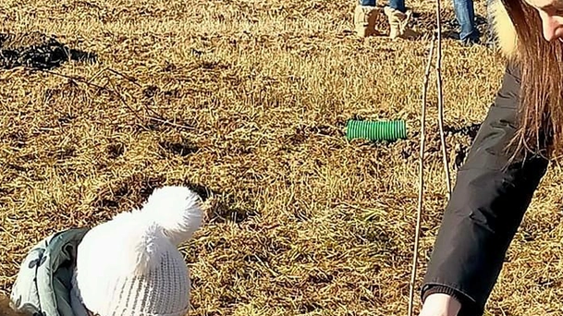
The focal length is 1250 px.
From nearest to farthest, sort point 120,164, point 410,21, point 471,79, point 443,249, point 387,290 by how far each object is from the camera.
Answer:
point 443,249, point 387,290, point 120,164, point 471,79, point 410,21

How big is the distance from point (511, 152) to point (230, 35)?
593 cm

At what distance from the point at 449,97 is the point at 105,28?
2.79 metres

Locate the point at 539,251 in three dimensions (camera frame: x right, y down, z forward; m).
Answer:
(0.94, 0.34, 4.49)

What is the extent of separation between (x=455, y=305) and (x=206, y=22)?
6.54 m

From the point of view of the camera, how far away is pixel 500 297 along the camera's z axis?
4.13m

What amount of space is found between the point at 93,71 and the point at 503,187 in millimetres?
4863

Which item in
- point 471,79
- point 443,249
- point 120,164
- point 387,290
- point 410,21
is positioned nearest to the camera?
point 443,249

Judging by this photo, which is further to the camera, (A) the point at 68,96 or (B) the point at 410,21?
(B) the point at 410,21

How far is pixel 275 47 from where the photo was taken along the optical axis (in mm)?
7547

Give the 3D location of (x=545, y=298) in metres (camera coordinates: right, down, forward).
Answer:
(0.88, 0.47, 4.09)

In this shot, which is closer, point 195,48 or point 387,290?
point 387,290

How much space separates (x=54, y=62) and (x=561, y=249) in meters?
3.46

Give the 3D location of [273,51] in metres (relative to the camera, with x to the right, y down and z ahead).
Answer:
(-0.05, -0.63, 7.39)

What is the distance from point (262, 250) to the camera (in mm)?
4481

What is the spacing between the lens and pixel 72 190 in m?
5.02

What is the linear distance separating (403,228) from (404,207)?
0.69 ft

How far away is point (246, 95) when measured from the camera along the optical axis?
20.9ft

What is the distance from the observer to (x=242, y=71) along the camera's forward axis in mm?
6882

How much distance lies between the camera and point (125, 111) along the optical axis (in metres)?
6.09

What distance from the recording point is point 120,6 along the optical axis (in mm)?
9304

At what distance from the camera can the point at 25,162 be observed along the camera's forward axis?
5400 mm
